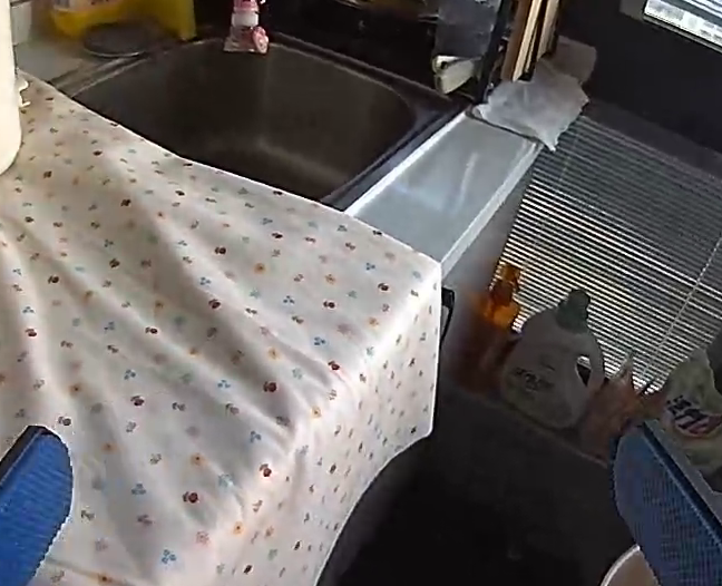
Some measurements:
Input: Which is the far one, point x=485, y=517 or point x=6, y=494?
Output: point x=485, y=517
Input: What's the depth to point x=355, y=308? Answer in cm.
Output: Somewhere near 47.5 centimeters.
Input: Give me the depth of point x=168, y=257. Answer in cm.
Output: Around 46.3 centimeters.
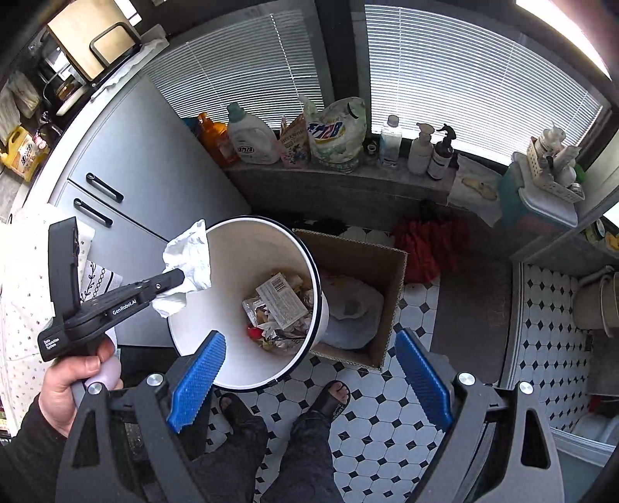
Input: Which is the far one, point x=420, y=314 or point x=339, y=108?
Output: point x=420, y=314
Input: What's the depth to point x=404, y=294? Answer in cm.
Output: Somewhere near 91.6 centimeters.
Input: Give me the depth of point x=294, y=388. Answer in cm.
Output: Around 89.0 centimeters.
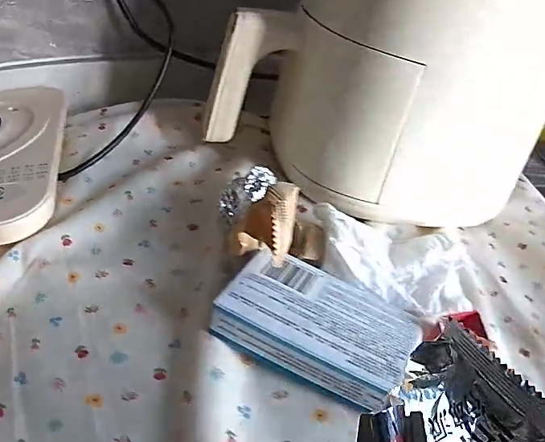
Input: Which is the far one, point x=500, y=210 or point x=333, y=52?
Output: point x=500, y=210
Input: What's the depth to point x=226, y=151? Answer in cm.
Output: Somewhere near 42.5 centimeters.
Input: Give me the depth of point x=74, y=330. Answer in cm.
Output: Around 25.5 centimeters.
